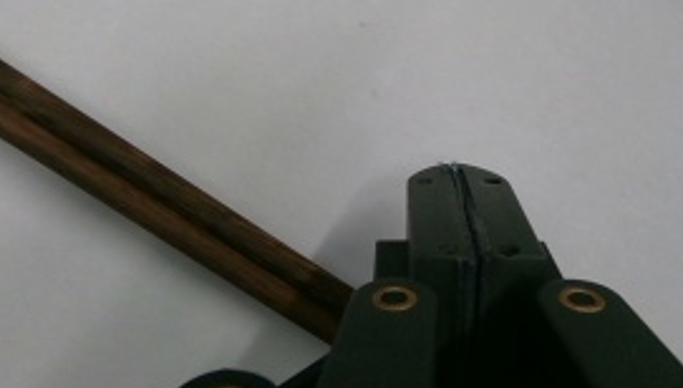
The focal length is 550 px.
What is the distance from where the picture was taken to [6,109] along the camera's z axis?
0.112 metres

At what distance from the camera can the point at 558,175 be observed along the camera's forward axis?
5.04 inches

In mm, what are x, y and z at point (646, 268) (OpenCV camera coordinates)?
(71, 17, 120)

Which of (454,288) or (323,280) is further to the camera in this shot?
(323,280)

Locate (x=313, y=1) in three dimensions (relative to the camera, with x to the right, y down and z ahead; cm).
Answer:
(-0.7, -5.1, 14.4)

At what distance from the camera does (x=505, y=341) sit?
3.01 inches

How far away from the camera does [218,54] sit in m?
0.135

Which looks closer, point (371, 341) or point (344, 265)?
point (371, 341)

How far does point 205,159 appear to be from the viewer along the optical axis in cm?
12.3

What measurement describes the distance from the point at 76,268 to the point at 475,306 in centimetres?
7.8

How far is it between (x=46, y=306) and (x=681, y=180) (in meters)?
0.145

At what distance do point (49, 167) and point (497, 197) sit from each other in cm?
8.6

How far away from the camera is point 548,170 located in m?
0.129

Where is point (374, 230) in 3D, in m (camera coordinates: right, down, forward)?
(0.007, 0.008, 0.119)

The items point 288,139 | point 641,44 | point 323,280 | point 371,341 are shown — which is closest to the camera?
point 371,341

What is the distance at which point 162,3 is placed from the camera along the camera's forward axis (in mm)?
140

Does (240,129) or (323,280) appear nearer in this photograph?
(323,280)

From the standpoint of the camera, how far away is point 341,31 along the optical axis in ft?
0.462

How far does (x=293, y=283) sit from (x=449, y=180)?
0.115 ft

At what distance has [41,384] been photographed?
10.3 cm

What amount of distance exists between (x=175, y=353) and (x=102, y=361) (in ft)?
0.041

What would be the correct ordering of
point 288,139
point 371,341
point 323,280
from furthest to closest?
point 288,139 > point 323,280 > point 371,341
